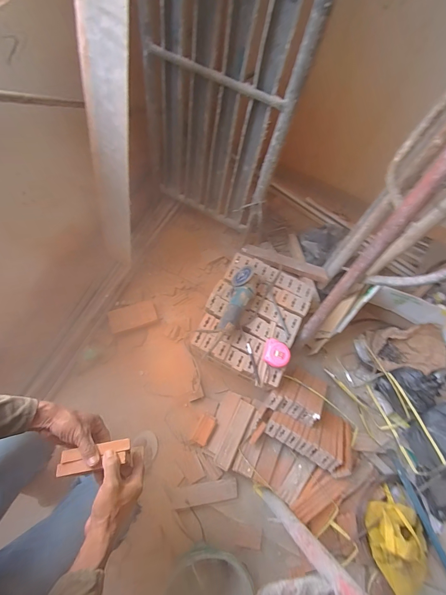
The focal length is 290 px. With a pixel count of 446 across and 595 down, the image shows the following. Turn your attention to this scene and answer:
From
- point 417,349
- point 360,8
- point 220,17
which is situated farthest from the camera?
point 417,349

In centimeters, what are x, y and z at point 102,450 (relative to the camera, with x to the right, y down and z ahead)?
(-21.1, 26.7, 51.3)

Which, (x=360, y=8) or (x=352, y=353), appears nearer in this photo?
(x=360, y=8)

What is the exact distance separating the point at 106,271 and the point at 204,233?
19.06 inches

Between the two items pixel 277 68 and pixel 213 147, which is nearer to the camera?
pixel 277 68

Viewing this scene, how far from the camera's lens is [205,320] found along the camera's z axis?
106.5cm

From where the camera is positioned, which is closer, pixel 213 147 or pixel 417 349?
pixel 213 147

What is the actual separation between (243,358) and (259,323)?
140 millimetres

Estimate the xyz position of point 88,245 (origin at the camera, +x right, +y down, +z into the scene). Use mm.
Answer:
(-494, -191, 1073)

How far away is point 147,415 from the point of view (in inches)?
44.06

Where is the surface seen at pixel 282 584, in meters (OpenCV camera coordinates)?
(0.103, 0.494, 0.503)

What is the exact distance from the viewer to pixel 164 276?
134.0 centimetres

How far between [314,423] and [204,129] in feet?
3.733

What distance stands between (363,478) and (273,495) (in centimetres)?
34.1

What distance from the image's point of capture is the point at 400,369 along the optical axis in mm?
1174

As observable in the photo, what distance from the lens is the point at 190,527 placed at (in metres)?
1.012

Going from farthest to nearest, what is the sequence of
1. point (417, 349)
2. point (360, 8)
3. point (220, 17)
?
point (417, 349) → point (360, 8) → point (220, 17)

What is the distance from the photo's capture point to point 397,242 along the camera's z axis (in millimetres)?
939

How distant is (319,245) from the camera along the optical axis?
52.97 inches

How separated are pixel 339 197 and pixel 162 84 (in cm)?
108.4

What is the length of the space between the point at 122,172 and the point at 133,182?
442 millimetres

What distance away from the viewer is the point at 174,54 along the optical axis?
33.69 inches

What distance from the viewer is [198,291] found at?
133.9cm
